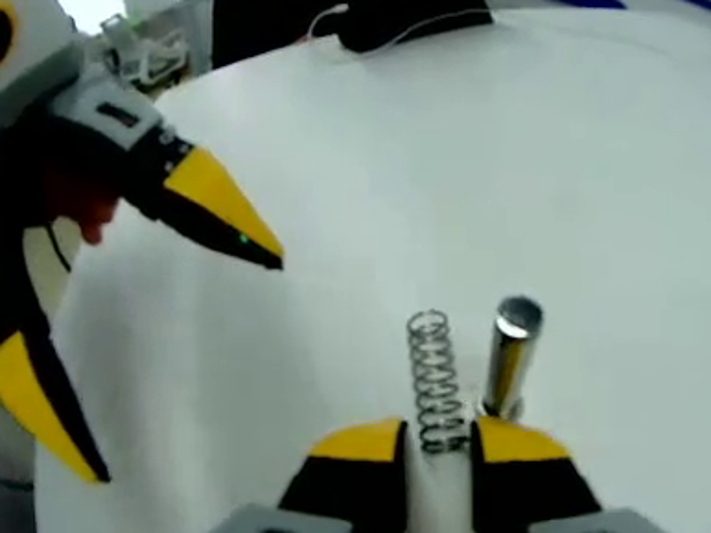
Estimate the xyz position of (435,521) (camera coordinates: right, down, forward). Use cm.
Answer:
(2.1, 8.1, 10.2)

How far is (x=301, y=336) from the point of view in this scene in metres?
0.163

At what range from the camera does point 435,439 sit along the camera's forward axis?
11.9cm

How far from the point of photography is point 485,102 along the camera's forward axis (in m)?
0.277

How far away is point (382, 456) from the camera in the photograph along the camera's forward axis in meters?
0.084

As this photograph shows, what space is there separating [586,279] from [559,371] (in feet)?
0.161

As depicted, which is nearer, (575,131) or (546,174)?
(546,174)

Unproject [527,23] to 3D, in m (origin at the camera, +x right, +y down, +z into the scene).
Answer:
(0.240, -0.365, 0.452)

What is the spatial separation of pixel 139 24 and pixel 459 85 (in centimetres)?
459.3

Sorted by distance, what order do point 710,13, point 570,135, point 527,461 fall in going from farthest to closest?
point 710,13 > point 570,135 > point 527,461

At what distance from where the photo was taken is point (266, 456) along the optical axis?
0.129 m

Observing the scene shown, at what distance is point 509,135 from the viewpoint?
0.777 feet

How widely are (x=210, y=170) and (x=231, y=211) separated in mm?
17

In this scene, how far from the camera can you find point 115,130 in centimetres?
12.0

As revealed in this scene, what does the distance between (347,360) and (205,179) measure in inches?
3.34

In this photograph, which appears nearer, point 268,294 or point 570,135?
point 268,294

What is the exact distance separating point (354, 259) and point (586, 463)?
13.4 centimetres

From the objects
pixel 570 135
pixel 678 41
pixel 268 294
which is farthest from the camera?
pixel 678 41

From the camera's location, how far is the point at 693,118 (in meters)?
0.220

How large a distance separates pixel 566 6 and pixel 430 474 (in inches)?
131.04

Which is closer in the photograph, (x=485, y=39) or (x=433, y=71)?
(x=433, y=71)

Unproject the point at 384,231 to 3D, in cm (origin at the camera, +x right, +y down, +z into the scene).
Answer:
(1.4, -1.8, 19.6)

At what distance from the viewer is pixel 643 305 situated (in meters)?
0.132
